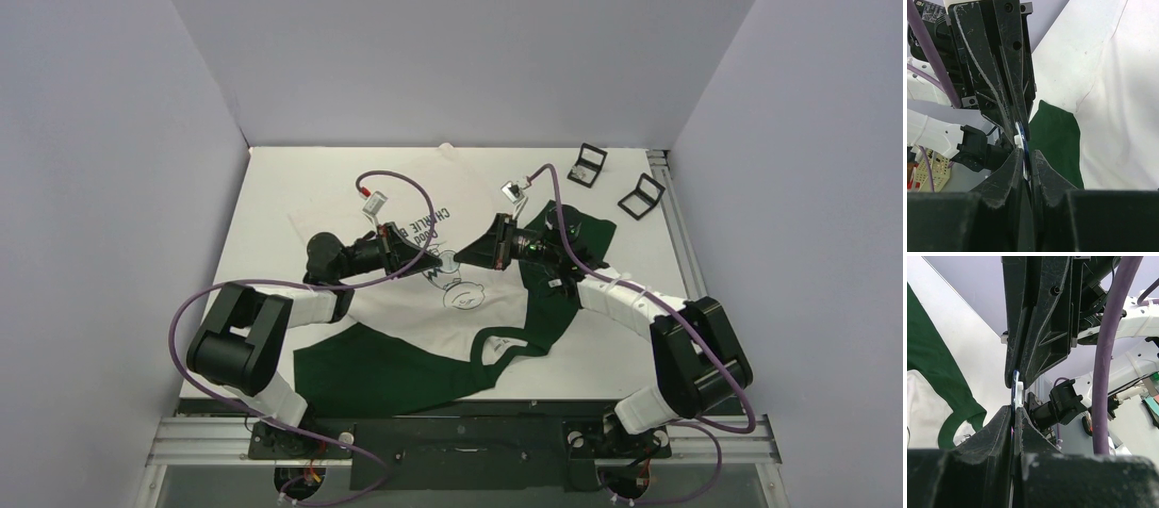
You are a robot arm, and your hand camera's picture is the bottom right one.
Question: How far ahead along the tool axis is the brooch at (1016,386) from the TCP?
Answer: 0.015m

